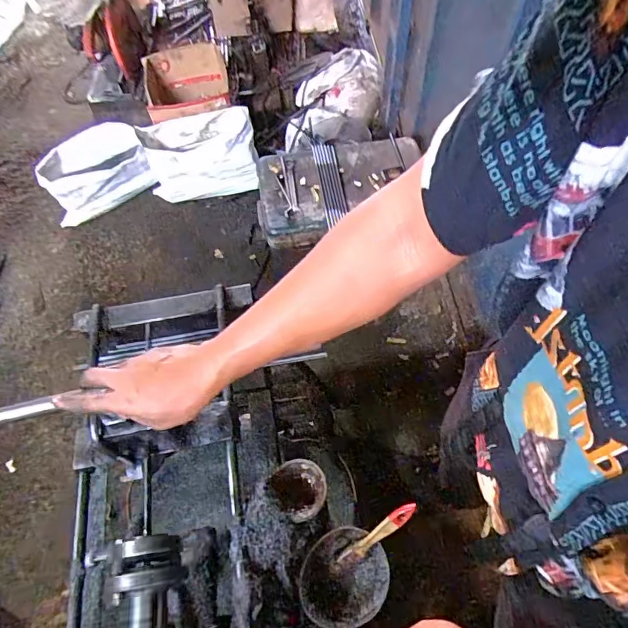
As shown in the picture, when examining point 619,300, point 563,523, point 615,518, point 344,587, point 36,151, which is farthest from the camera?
point 36,151

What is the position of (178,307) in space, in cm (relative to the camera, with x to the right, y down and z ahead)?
(-22.4, -1.0, 75.1)

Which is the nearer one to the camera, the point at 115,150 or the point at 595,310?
the point at 595,310

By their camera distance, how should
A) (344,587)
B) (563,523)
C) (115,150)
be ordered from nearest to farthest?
(563,523) < (344,587) < (115,150)

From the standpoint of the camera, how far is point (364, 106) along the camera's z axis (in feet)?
6.025

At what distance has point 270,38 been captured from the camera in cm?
225.6

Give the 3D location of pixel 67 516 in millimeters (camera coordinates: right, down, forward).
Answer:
(-744, 610, 1371)

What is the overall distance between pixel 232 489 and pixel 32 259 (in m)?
1.617

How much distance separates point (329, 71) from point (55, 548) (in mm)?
1869

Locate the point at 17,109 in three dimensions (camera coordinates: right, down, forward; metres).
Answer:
(-1.522, -1.047, 2.332)

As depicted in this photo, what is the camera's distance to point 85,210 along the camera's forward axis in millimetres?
1827

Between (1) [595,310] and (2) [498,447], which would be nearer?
(1) [595,310]

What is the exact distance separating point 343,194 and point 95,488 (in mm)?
979

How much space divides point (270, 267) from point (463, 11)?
103.4 cm

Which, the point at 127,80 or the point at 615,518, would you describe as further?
the point at 127,80

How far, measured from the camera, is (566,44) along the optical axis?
215mm

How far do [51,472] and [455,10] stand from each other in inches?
71.33

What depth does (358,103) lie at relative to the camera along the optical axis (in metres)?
1.821

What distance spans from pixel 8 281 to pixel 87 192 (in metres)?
0.453

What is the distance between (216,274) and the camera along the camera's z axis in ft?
5.850

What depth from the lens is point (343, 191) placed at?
1.338 metres

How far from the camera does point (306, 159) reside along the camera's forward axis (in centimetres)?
137.1

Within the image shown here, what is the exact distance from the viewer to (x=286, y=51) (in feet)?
7.584
